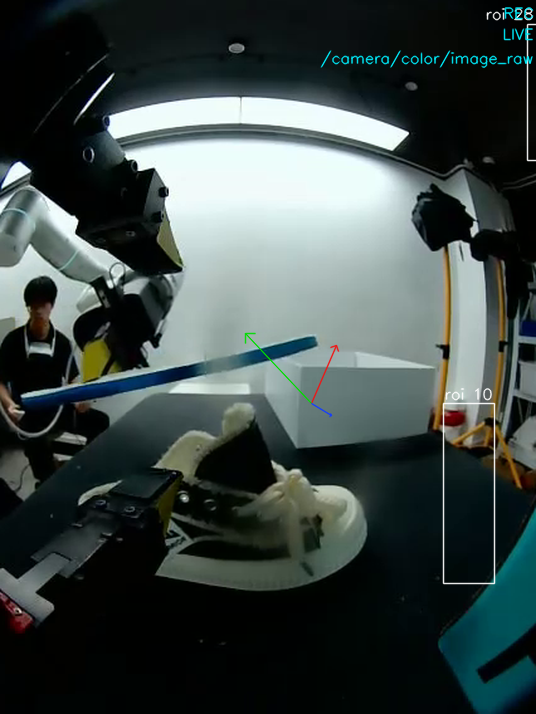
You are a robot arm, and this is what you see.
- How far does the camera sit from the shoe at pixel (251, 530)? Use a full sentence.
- In camera coordinates, the shoe at pixel (251, 530) has a depth of 15.6 centimeters.
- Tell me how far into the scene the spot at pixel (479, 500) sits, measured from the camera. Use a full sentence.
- In this image, the depth of the spot at pixel (479, 500) is roughly 22.1 centimeters.
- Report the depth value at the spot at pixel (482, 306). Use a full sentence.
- In camera coordinates, the spot at pixel (482, 306) has a depth of 157.1 centimeters.
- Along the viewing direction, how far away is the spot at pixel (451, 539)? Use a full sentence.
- The camera depth at the spot at pixel (451, 539) is 17.3 centimeters.
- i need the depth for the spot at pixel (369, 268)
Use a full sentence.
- Along the camera's viewing axis, the spot at pixel (369, 268) is 171.9 centimeters out.
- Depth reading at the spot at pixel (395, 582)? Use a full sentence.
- In camera coordinates, the spot at pixel (395, 582) has a depth of 14.0 centimeters.
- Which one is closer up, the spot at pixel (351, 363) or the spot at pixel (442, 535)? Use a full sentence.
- Of the spot at pixel (351, 363) and the spot at pixel (442, 535), nearest the camera position is the spot at pixel (442, 535).
